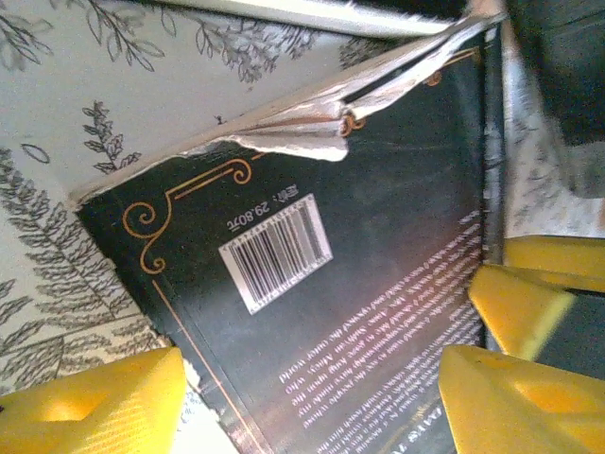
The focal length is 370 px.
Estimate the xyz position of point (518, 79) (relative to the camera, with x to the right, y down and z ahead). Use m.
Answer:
(0.102, -0.071, 0.175)

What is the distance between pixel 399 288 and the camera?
0.135 m

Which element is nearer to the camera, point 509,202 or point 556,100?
point 556,100

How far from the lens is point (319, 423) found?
0.131 metres

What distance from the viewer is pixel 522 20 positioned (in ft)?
0.490

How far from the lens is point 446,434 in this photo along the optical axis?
0.186 metres

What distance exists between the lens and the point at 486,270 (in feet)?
0.499

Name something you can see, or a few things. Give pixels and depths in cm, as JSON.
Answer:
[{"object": "white barcode", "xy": [275, 250], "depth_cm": 10.1}]

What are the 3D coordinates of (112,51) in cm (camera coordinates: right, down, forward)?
(-4.2, -3.8, 7.9)

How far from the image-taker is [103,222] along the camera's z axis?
3.05 inches

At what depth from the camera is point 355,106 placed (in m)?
0.103

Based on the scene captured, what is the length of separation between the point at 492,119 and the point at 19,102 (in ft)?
0.451

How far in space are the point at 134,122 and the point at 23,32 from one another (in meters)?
0.024

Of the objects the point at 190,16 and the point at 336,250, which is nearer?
the point at 190,16

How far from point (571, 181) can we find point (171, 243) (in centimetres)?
24.0

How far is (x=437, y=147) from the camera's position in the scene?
12.6cm

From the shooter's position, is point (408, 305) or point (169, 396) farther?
point (408, 305)

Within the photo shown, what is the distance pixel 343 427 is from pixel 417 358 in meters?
0.042
